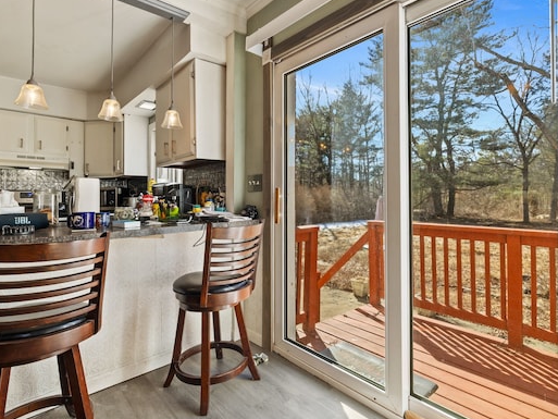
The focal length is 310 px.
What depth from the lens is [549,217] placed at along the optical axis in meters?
1.22

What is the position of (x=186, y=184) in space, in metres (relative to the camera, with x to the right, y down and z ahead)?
(-0.97, -0.26, 3.32)

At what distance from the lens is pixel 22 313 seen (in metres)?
1.10

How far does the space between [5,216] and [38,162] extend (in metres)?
3.30

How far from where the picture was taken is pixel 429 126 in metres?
1.54

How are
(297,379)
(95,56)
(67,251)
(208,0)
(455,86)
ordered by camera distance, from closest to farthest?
(67,251) → (455,86) → (297,379) → (208,0) → (95,56)

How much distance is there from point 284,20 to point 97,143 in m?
3.63

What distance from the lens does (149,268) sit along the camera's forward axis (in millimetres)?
2063

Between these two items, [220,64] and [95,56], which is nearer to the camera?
[220,64]

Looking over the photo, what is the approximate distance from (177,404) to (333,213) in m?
1.41

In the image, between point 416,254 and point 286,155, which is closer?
point 416,254

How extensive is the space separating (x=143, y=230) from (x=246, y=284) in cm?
64

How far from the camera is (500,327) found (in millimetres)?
1578

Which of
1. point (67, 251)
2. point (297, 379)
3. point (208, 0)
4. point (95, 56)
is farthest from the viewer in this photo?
point (95, 56)

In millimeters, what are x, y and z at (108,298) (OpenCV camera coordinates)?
(-1013, 531, 1899)

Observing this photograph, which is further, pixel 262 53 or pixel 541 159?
pixel 262 53

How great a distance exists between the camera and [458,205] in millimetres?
1497

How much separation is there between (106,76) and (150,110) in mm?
646

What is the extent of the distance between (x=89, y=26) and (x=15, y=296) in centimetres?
261

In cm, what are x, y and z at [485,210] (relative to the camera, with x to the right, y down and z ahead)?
(98, 0, 144)

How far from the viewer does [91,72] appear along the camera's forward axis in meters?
3.74

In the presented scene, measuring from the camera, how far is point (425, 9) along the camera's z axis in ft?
4.72

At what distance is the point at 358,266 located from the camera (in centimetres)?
193
